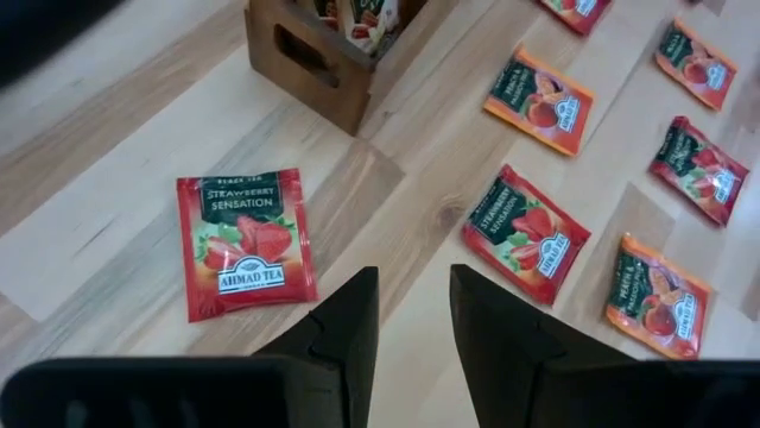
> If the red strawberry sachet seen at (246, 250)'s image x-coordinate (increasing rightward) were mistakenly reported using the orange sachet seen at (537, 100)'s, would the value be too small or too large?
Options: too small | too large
too large
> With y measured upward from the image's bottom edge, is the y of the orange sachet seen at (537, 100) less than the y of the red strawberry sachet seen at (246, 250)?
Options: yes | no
no
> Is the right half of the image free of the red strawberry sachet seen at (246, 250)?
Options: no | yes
yes
